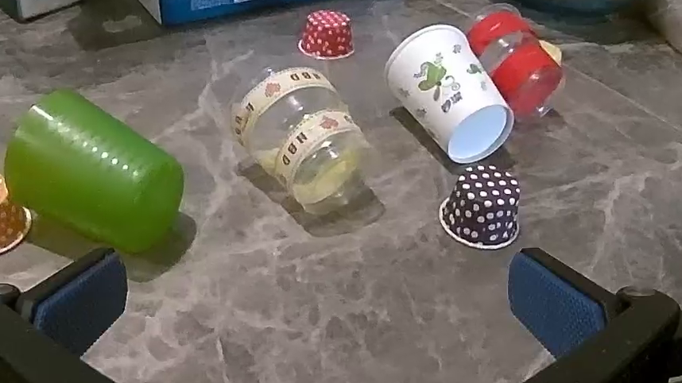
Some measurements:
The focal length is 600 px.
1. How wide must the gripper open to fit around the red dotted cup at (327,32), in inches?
1.6 in
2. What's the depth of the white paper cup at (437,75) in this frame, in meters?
0.381 m
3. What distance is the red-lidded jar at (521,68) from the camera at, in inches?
16.1 in
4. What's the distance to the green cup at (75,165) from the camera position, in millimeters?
279 mm
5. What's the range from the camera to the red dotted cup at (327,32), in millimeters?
495 mm
